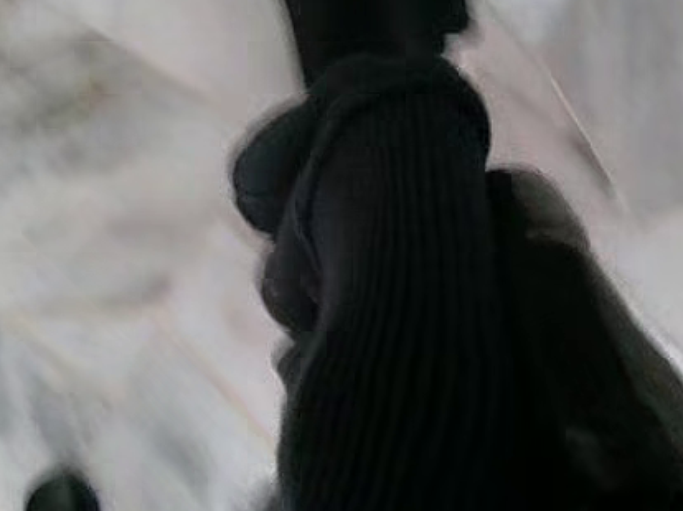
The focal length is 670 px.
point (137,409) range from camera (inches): 26.4
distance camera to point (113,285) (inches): 27.1
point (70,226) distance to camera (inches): 27.6
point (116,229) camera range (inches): 27.3
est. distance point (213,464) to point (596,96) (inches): 20.3
